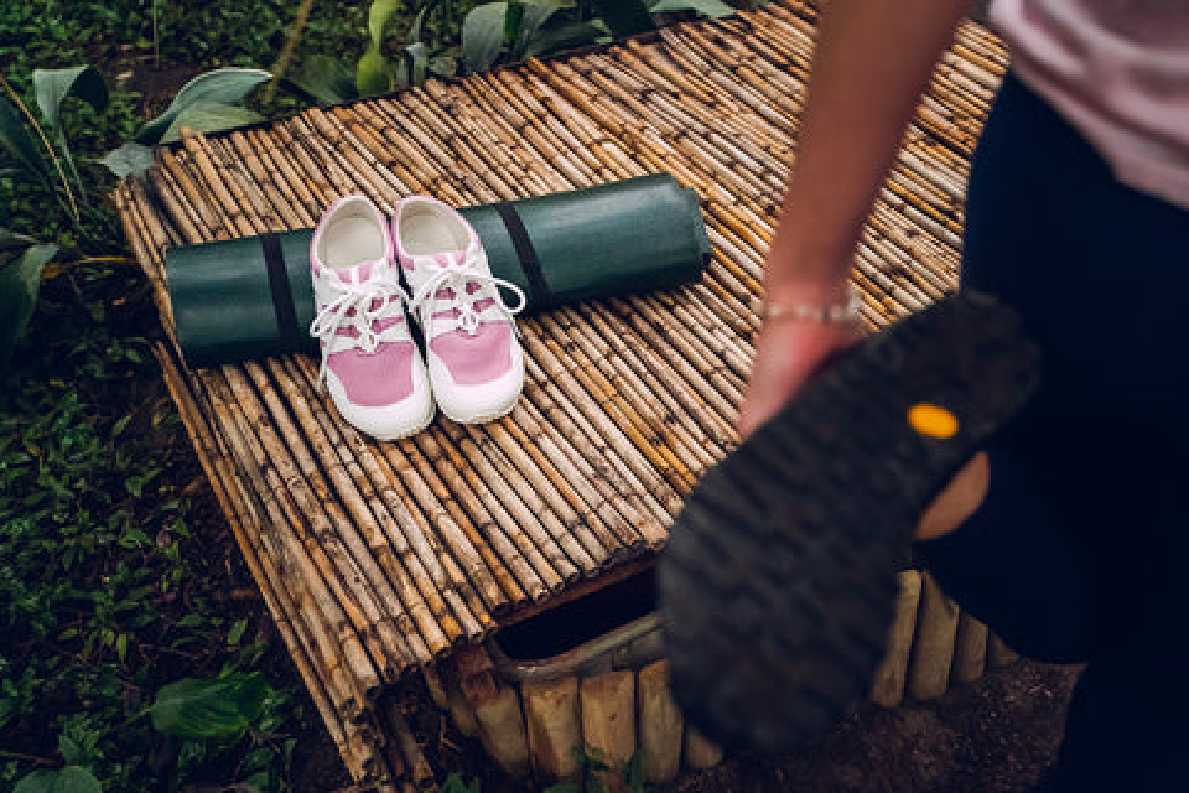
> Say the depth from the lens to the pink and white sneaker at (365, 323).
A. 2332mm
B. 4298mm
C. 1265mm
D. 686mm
C
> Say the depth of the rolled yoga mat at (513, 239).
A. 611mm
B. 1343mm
B
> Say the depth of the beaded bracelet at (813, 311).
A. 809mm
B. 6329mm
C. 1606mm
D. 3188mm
A
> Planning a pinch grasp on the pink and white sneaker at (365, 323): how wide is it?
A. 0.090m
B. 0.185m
A
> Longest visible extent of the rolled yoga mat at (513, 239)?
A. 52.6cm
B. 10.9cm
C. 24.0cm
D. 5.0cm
A
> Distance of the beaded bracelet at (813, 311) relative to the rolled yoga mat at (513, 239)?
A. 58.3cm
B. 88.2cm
A
